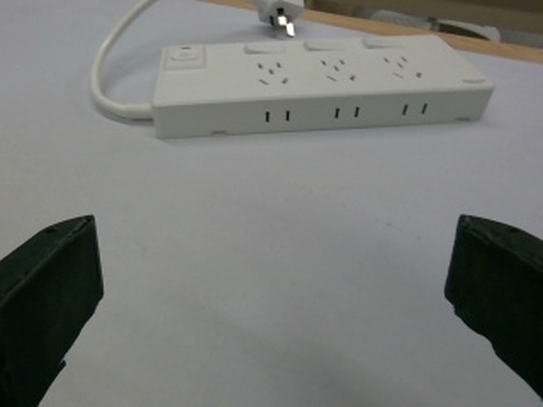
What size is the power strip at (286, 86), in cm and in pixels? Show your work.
Physical size ≈ 20.9 cm
Endpoints: (155, 92), (484, 77)
Apparent size = √((484 - 155)² + (92 - 77)²) = 329 px
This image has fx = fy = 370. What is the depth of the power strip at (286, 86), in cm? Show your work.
Depth = focal length × physical size / apparent size = 370 × 20.9 / 329 = 23.5 cm
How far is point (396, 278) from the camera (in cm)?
15.8
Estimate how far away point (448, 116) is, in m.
0.238
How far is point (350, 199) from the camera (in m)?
0.193
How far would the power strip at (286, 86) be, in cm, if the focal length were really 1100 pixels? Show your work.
Depth = focal length × physical size / apparent size = 1100 × 20.9 / 329 = 69.9 cm
